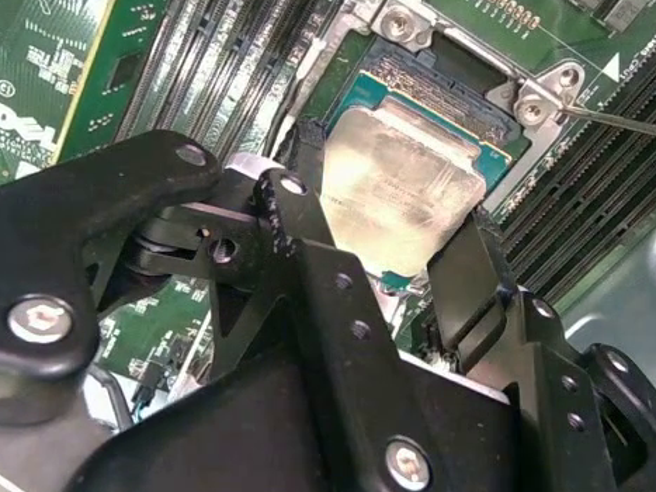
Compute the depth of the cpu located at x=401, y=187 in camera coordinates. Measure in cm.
14.2 cm
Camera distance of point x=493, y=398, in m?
0.092 m
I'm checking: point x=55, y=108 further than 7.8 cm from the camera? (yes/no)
Yes
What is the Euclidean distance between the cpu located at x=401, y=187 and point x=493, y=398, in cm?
6.5 cm
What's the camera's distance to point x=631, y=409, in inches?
4.0 in
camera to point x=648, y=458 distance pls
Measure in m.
0.095 m
